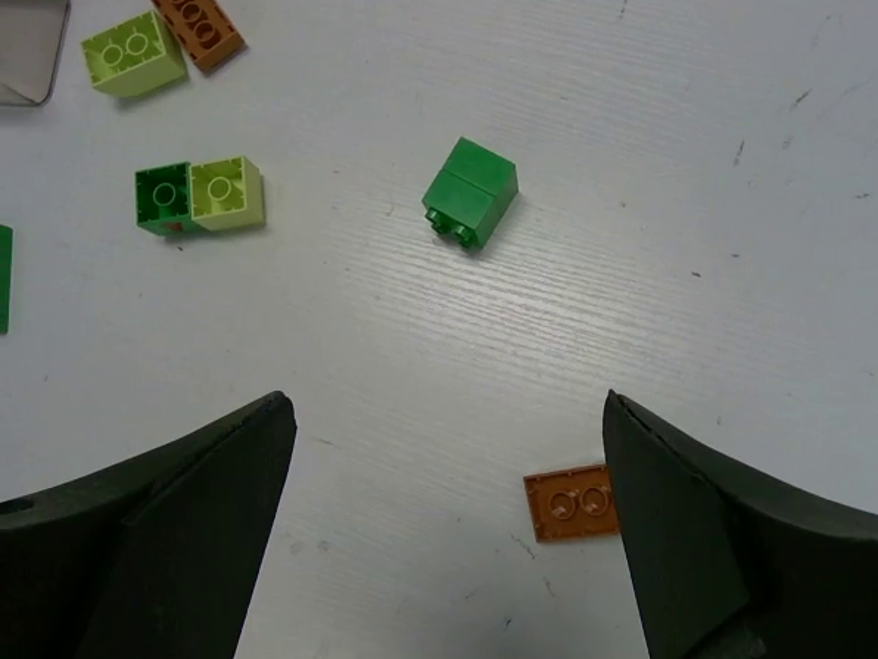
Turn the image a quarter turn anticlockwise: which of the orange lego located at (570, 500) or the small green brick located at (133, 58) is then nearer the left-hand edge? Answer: the small green brick
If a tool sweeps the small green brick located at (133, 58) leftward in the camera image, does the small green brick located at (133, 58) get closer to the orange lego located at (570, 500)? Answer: no
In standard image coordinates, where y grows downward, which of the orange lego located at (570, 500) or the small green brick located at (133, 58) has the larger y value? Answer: the orange lego
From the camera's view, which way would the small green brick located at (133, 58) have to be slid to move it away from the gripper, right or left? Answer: left
